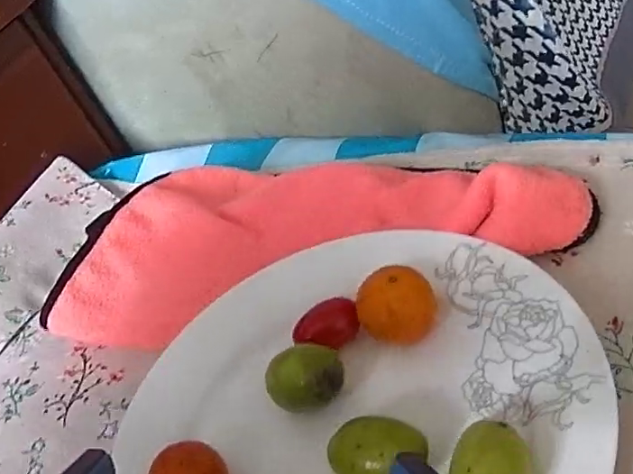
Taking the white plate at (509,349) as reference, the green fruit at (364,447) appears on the left side in the photo.
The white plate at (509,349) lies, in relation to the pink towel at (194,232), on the right side of it in the image.
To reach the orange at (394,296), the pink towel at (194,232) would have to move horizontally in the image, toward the right.
